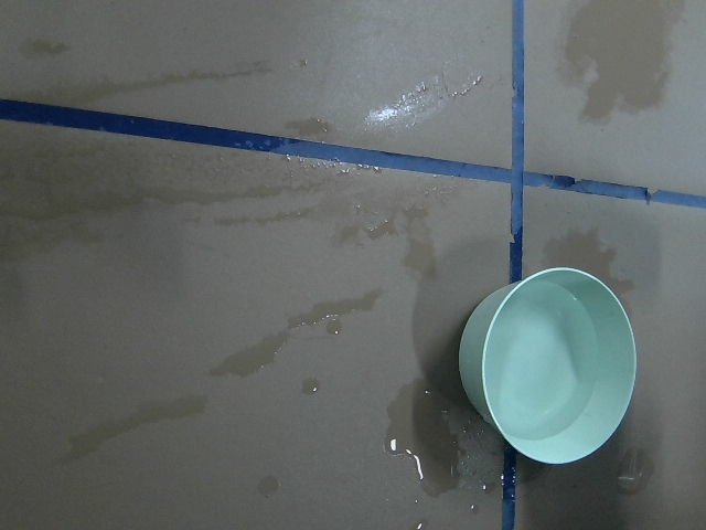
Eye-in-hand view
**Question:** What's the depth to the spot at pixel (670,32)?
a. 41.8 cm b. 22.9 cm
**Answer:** a

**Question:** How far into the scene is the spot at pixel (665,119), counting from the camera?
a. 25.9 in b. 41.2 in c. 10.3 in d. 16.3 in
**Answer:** d

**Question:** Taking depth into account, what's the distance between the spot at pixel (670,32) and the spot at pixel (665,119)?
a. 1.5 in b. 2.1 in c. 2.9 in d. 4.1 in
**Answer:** c

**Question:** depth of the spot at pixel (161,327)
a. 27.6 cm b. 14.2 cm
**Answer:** a

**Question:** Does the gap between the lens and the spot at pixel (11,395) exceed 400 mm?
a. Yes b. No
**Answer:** b

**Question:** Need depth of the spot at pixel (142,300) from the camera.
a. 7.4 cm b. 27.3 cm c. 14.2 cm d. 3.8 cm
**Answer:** b

